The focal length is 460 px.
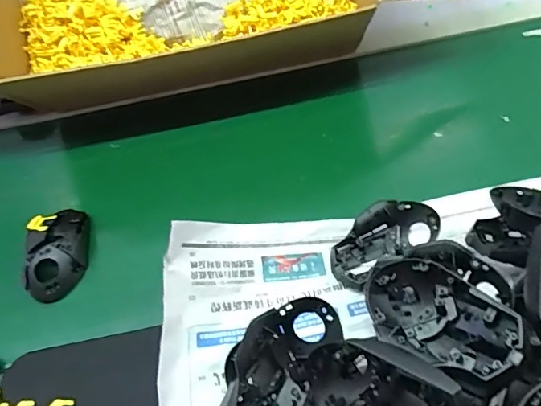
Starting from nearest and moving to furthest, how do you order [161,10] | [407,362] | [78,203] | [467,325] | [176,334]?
[407,362] < [467,325] < [176,334] < [78,203] < [161,10]

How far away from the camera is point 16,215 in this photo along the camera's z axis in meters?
0.626

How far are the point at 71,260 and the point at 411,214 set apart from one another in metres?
0.375

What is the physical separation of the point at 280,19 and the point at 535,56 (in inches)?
15.83

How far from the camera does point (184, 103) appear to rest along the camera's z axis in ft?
2.350

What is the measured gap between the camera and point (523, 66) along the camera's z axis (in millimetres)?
668

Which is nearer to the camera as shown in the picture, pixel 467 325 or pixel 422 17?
pixel 467 325

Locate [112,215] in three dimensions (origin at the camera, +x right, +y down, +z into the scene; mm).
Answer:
(-202, 14, 607)

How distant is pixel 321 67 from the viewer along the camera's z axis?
714 millimetres

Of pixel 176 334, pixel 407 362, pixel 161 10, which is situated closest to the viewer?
pixel 407 362

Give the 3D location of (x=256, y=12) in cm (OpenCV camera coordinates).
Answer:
(-2.2, -28.9, 67.4)

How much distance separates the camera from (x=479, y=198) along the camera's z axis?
50.7 centimetres

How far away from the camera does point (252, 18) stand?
0.669m

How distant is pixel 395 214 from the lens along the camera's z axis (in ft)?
1.597

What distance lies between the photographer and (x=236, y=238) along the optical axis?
0.477 meters

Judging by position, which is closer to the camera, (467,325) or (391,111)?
(467,325)

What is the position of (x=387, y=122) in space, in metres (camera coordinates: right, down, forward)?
(0.163, -0.112, 0.623)

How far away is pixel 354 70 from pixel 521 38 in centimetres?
27.4

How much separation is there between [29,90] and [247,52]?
0.918ft

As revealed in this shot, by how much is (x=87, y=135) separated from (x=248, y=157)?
0.273 meters

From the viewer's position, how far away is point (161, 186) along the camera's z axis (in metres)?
0.620

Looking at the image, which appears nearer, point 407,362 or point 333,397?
point 407,362

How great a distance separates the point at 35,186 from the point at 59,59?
7.10 inches
